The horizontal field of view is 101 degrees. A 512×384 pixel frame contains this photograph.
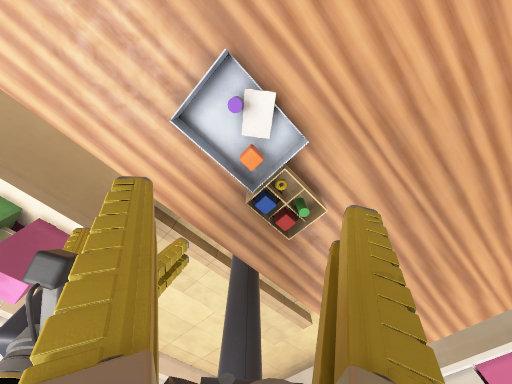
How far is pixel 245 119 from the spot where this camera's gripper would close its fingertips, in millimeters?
324

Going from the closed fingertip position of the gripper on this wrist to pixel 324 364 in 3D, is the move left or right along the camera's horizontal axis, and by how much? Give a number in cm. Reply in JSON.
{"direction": "right", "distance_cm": 3.1}

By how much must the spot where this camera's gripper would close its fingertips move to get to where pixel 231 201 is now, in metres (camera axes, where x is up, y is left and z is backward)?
(-0.006, 0.057, -0.385)

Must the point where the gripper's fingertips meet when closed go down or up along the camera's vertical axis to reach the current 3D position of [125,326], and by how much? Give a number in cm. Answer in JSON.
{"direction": "down", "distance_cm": 1.6}

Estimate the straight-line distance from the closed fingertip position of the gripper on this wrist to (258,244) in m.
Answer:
0.468

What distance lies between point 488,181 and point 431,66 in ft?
1.090

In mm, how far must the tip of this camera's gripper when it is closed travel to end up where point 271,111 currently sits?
320

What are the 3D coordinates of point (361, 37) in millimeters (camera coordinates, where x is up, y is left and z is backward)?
(277, -189, -379)

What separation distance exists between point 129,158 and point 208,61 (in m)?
0.272

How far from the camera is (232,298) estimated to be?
0.900 meters

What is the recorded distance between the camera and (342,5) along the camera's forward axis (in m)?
0.359

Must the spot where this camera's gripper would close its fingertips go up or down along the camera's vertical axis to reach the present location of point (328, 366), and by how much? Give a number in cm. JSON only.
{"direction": "down", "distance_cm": 4.9}

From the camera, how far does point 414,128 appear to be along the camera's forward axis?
453 mm

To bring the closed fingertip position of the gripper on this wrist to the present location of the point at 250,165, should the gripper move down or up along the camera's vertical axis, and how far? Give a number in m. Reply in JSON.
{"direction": "up", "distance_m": 0.074}

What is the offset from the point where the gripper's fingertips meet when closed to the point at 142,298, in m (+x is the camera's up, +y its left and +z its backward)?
(-0.013, 0.029, 0.083)

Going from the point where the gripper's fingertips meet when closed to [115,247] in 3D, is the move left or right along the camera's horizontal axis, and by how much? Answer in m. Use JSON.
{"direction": "left", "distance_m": 0.046}

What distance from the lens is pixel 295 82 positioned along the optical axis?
16.18 inches

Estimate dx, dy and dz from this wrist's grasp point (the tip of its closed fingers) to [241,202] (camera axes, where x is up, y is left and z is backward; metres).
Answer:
(-0.008, 0.032, -0.387)

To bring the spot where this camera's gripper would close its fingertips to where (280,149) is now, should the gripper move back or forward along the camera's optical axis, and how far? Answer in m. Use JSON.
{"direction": "forward", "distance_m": 0.321}

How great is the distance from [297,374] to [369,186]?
2.997 meters
